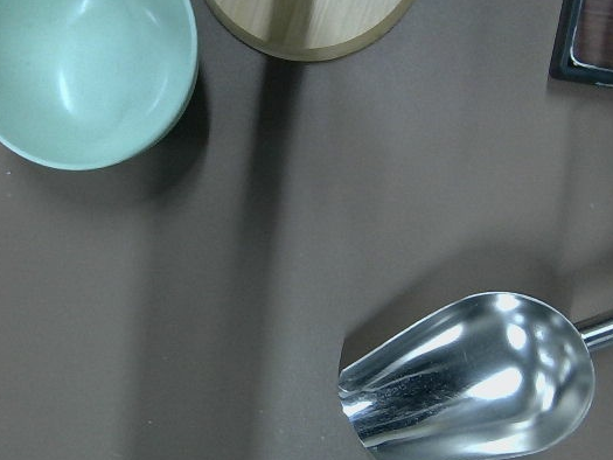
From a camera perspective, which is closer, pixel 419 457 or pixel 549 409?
pixel 549 409

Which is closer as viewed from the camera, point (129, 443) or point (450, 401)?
point (450, 401)

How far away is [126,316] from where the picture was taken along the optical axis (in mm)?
360

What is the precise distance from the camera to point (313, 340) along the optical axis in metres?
0.353

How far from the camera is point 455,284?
0.346m

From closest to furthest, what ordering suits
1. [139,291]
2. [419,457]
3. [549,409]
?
[549,409] < [419,457] < [139,291]

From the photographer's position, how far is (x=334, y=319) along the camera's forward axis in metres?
0.352

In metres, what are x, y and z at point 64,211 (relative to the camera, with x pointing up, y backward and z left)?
(0.012, -0.359, 0.160)

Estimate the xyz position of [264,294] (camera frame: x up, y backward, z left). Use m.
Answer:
(-0.042, -0.353, 0.027)

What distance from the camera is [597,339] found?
300 mm

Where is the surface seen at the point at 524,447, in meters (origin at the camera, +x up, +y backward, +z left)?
(-0.128, -0.316, -0.128)

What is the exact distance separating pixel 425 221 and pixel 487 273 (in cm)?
5.2

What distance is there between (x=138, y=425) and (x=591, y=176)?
0.336 m

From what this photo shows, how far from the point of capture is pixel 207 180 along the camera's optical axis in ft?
1.154

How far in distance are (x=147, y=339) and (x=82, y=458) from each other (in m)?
0.095

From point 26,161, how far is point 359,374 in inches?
10.16

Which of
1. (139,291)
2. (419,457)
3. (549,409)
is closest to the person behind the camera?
(549,409)

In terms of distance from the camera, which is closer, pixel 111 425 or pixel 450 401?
pixel 450 401

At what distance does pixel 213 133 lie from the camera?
0.350 meters

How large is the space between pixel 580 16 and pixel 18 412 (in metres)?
0.444

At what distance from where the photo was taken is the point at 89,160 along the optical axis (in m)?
0.313

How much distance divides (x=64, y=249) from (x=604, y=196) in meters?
0.350

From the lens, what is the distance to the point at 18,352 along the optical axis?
36.6cm
